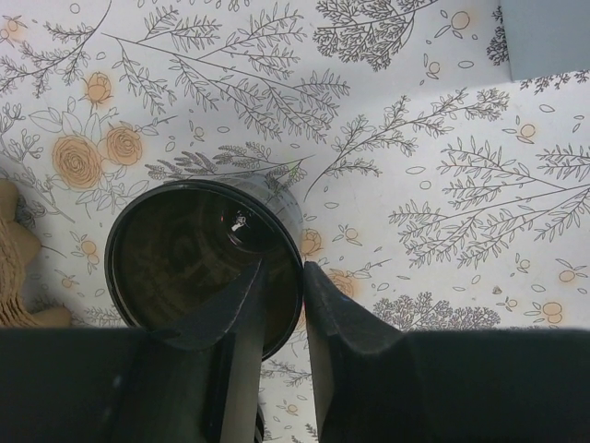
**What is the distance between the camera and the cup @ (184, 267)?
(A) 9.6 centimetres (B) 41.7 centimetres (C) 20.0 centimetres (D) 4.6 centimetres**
(C)

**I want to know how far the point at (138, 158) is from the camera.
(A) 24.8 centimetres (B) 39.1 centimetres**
(A)

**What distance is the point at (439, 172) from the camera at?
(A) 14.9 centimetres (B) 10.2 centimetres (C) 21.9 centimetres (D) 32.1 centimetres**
(C)

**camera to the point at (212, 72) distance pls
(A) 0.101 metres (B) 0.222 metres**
(B)

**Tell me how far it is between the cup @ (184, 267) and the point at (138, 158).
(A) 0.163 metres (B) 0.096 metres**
(B)

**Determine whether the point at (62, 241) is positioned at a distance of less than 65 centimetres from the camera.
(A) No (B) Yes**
(B)

